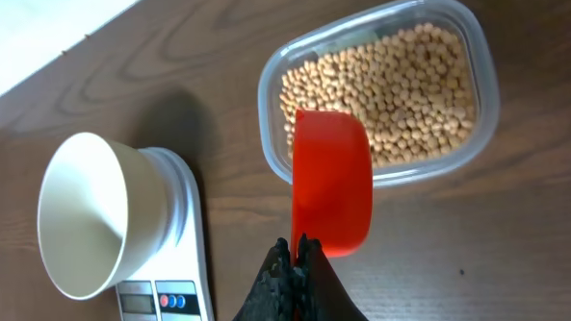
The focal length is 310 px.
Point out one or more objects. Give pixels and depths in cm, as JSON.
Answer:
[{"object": "red scoop", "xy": [332, 182], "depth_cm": 10.9}]

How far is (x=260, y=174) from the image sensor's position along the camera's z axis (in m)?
0.334

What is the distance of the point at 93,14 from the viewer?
0.483 metres

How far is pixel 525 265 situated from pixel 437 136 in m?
0.113

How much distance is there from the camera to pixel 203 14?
39.5 centimetres

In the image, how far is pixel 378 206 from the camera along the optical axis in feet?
0.888

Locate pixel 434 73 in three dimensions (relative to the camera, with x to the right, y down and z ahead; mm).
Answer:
(99, -58, 206)

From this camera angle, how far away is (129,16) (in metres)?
0.475

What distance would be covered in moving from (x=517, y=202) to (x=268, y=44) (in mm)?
271

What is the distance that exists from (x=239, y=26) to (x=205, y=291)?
303mm

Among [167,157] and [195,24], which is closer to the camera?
[167,157]

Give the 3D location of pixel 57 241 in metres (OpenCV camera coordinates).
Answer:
(-0.262, 0.093, 0.356)

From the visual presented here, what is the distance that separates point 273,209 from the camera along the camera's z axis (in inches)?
12.68

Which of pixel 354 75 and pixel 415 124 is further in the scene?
pixel 354 75

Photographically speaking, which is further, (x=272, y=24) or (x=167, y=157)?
(x=167, y=157)

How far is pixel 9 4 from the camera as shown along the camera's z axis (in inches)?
17.40

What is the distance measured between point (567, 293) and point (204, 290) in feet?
1.015

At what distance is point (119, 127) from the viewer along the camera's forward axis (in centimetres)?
46.5
